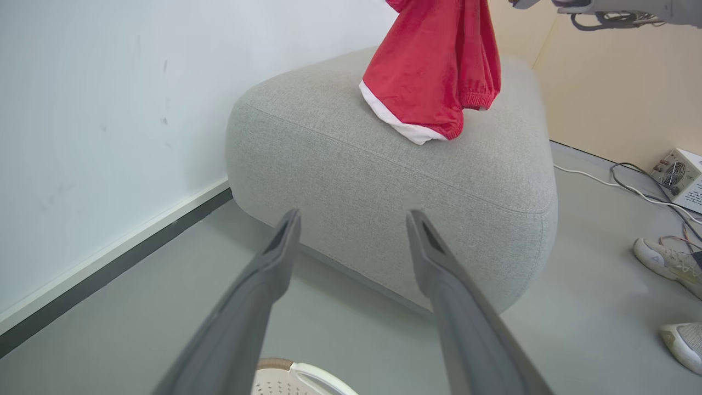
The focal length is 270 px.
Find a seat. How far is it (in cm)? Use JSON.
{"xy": [384, 165], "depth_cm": 35.7}
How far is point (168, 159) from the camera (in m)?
0.487
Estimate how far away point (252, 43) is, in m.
0.544
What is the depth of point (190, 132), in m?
0.504
